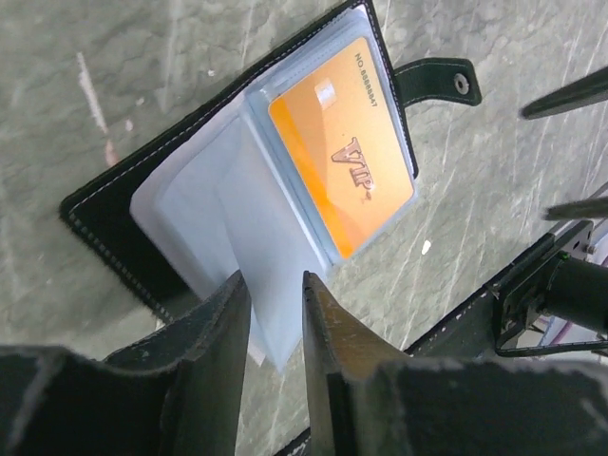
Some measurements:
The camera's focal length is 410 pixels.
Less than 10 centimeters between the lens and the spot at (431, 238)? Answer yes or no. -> no
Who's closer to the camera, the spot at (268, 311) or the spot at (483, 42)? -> spot at (268, 311)
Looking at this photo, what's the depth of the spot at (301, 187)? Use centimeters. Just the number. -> 17.2
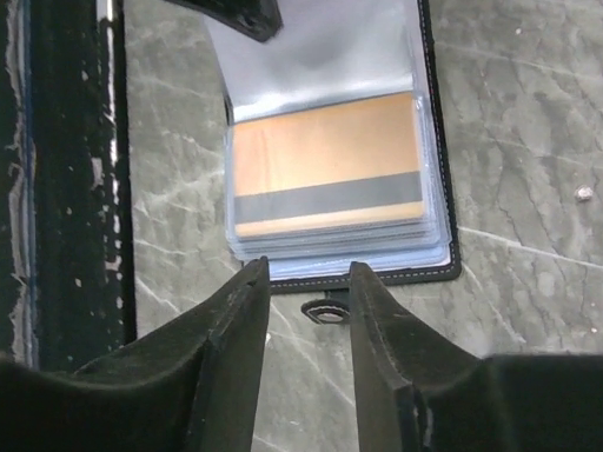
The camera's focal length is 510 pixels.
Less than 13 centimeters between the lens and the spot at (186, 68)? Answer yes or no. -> no
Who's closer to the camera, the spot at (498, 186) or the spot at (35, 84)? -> spot at (498, 186)
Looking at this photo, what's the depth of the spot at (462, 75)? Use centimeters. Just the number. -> 22.2
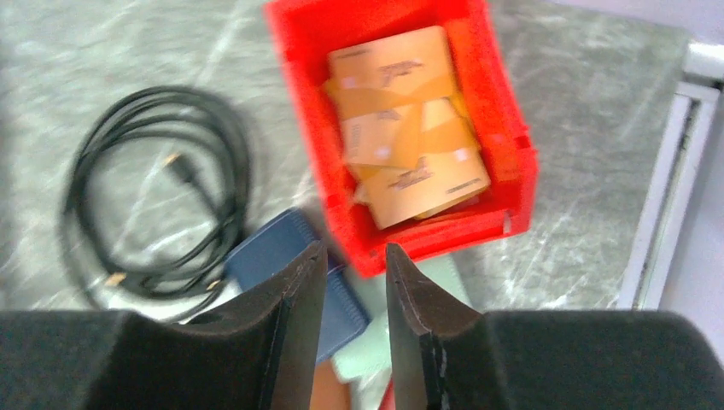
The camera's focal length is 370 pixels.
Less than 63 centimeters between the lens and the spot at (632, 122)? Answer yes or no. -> yes
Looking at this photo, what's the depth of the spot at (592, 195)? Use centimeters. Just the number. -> 27.7
